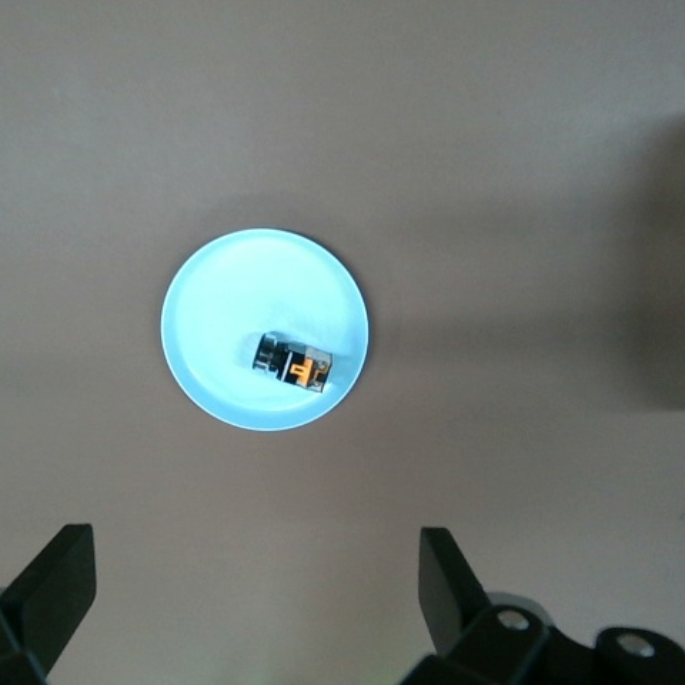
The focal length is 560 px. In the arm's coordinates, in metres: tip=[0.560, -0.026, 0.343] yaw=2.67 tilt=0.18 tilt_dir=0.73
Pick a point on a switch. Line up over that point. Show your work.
Switch: pixel (294, 361)
Spot straight below the gripper: (304, 322)
Gap right in the picture ≈ -0.007 m
Gap up in the picture ≈ -0.027 m
Picture right, in the arm's axes = (cos(yaw), sin(yaw)) = (cos(2.67), sin(2.67)) = (-0.891, 0.454)
Picture up, in the arm's axes = (-sin(yaw), cos(yaw)) = (-0.454, -0.891)
Move = gap right * picture right + gap up * picture up = -0.007 * (-0.891, 0.454) + (-0.027) * (-0.454, -0.891) = (0.018, 0.021) m
Goal = tip + move = (0.560, -0.026) + (0.018, 0.021) = (0.578, -0.005) m
Length of the move = sqrt(0.018^2 + 0.021^2) = 0.028 m
Lined up already (within 0.02 m)? 0.028 >= 0.02, so no
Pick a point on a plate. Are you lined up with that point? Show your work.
Plate: pixel (216, 307)
Spot straight below the gripper: (304, 322)
Gap right in the picture ≈ -0.079 m
Gap up in the picture ≈ 0.015 m
Picture right, in the arm's axes = (cos(yaw), sin(yaw)) = (cos(2.67), sin(2.67)) = (-0.891, 0.454)
Picture up, in the arm's axes = (-sin(yaw), cos(yaw)) = (-0.454, -0.891)
Move = gap right * picture right + gap up * picture up = -0.079 * (-0.891, 0.454) + 0.015 * (-0.454, -0.891) = (0.064, -0.049) m
Goal = tip + move = (0.560, -0.026) + (0.064, -0.049) = (0.624, -0.075) m
Length of the move = sqrt(0.064^2 + (-0.049)^2) = 0.081 m
Lined up (within 0.02 m)? 0.081 >= 0.02, so no
